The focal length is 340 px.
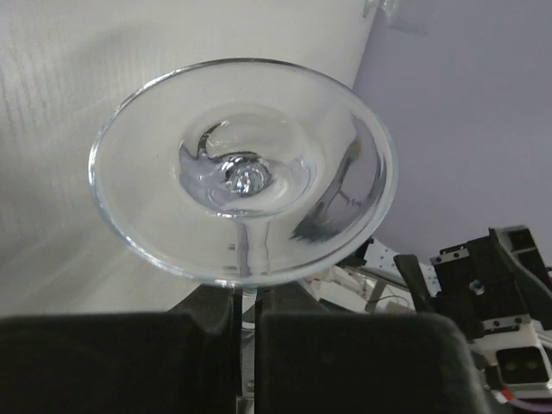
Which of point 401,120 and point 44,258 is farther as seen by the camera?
point 401,120

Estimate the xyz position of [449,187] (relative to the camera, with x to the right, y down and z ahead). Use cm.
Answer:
(44.6, -6.1, 87.1)

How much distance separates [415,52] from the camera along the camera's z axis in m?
0.753

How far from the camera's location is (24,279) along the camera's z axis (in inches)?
4.71

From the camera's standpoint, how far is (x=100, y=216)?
144 millimetres

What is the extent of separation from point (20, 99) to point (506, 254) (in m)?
0.360

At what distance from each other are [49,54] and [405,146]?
866 mm

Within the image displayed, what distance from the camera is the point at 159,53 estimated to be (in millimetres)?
143

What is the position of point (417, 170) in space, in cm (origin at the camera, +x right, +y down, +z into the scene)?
(36.5, -10.7, 88.0)

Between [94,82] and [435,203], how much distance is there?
926 mm

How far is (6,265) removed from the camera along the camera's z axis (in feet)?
0.364

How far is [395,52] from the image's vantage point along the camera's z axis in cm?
76.6

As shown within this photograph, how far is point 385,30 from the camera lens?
2.467 feet

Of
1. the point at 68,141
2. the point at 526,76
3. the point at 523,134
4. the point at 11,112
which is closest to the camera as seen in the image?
the point at 11,112

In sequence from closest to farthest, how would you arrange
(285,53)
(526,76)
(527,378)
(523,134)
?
(285,53) → (527,378) → (526,76) → (523,134)

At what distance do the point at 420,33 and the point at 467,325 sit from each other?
467mm

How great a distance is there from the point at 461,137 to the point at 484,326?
22.81 inches

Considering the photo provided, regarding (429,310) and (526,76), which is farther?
(526,76)

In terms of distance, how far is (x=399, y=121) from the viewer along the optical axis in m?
0.837

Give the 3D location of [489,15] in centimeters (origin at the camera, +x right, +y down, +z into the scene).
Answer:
(42.9, -39.7, 67.8)

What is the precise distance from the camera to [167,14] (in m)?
0.138

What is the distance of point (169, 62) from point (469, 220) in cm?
93.4

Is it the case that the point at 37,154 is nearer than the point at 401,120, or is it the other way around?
the point at 37,154
